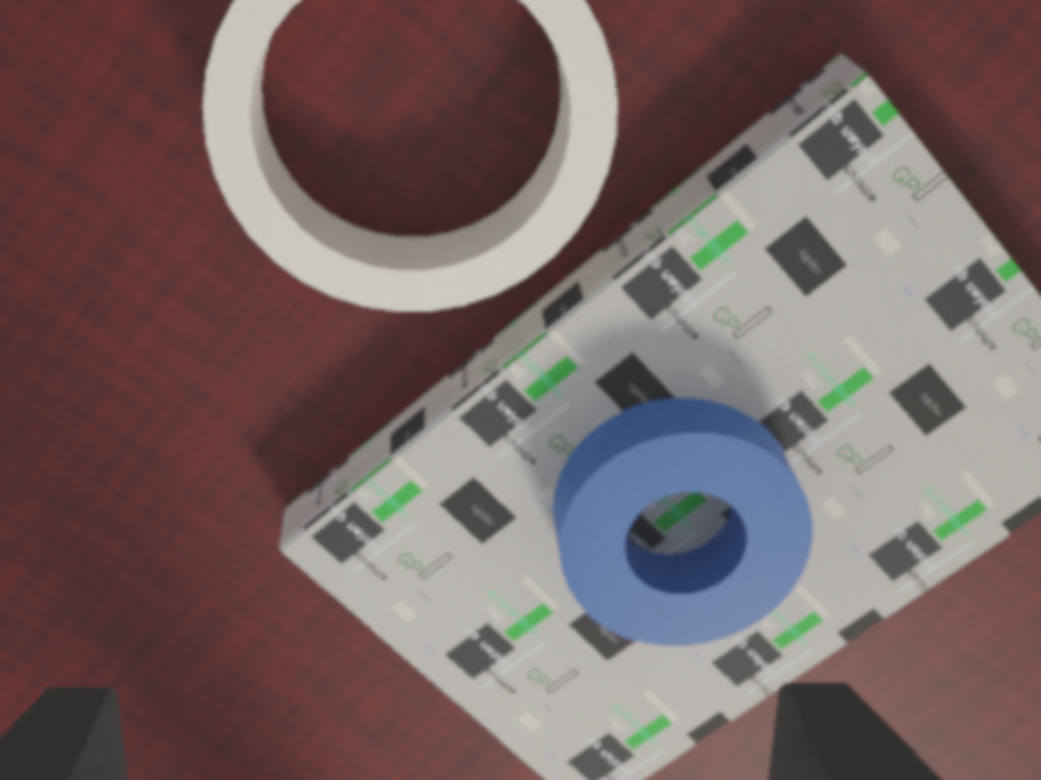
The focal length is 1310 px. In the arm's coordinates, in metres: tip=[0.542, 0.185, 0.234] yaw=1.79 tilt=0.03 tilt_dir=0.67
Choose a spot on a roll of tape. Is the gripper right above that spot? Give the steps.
Roll of tape: at (395, 257)
Going straight down, the gripper lands at: (431, 111)
Gap right in the picture ≈ -0.010 m
Gap up in the picture ≈ -0.034 m
Picture right, in the arm's axes = (cos(yaw), sin(yaw)) = (cos(1.79), sin(1.79)) = (-0.217, 0.976)
Picture up, in the arm's axes = (-sin(yaw), cos(yaw)) = (-0.976, -0.217)
Move = gap right * picture right + gap up * picture up = -0.010 * (-0.217, 0.976) + (-0.034) * (-0.976, -0.217) = (0.035, -0.002) m
New position = tip + move = (0.542, 0.185) + (0.035, -0.002) = (0.577, 0.183) m
Length of the move = sqrt(0.035^2 + (-0.002)^2) = 0.035 m
Lined up (within 0.02 m)? 0.035 >= 0.02, so no
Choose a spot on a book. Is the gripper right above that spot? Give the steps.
Book: at (776, 327)
Going straight down, the gripper lands at: (431, 111)
Gap right in the picture ≈ 0.088 m
Gap up in the picture ≈ -0.052 m
Picture right, in the arm's axes = (cos(yaw), sin(yaw)) = (cos(1.79), sin(1.79)) = (-0.217, 0.976)
Picture up, in the arm's axes = (-sin(yaw), cos(yaw)) = (-0.976, -0.217)
Move = gap right * picture right + gap up * picture up = 0.088 * (-0.217, 0.976) + (-0.052) * (-0.976, -0.217) = (0.032, 0.097) m
New position = tip + move = (0.542, 0.185) + (0.032, 0.097) = (0.574, 0.282) m
Length of the move = sqrt(0.032^2 + 0.097^2) = 0.102 m
Lined up (within 0.02 m)? 0.102 >= 0.02, so no
